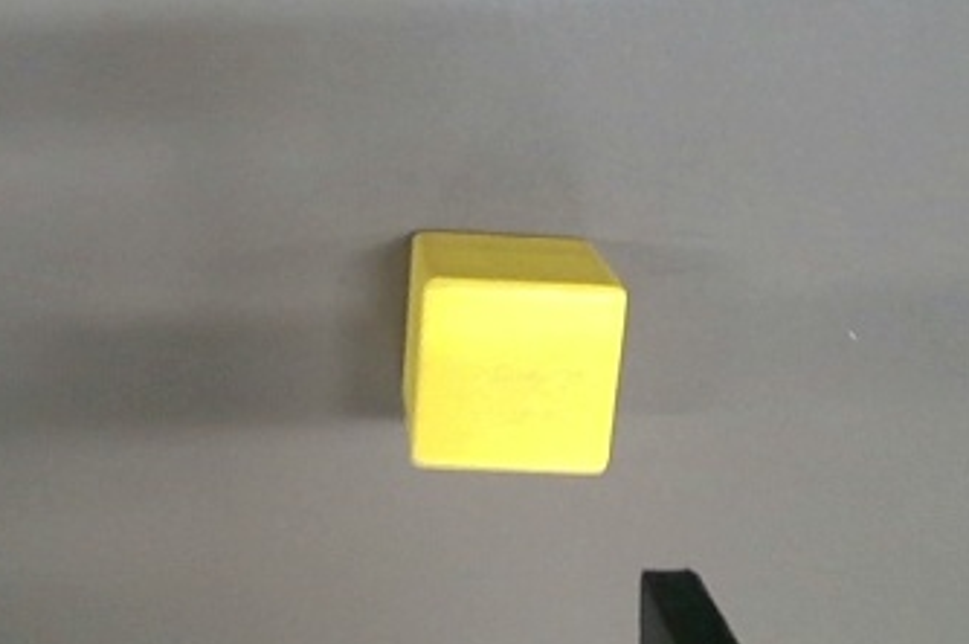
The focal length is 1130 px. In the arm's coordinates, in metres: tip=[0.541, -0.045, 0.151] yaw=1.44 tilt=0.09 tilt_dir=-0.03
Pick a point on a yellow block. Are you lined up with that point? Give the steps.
Yellow block: at (512, 355)
Going straight down, the gripper lands at: (334, 284)
Offset right in the picture ≈ 0.043 m
Offset up in the picture ≈ -0.003 m
Picture right, in the arm's axes = (cos(yaw), sin(yaw)) = (cos(1.44), sin(1.44)) = (0.130, 0.991)
Picture up, in the arm's axes = (-sin(yaw), cos(yaw)) = (-0.991, 0.130)
Move = offset right × picture right + offset up × picture up = 0.043 × (0.130, 0.991) + (-0.003) × (-0.991, 0.130) = (0.009, 0.042) m
Goal = tip + move = (0.541, -0.045) + (0.009, 0.042) = (0.550, -0.003) m
Distance to move = √(0.009² + 0.042²) = 0.043 m
Lined up (within 0.02 m)? 0.043 ≥ 0.02, so no
